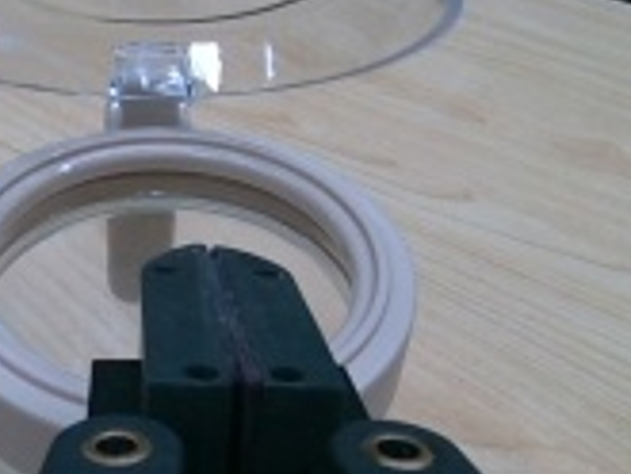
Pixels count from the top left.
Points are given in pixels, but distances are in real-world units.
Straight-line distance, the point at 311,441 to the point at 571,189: 283 millimetres.
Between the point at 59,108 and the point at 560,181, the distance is 203 millimetres.
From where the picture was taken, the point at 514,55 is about 434 millimetres away.
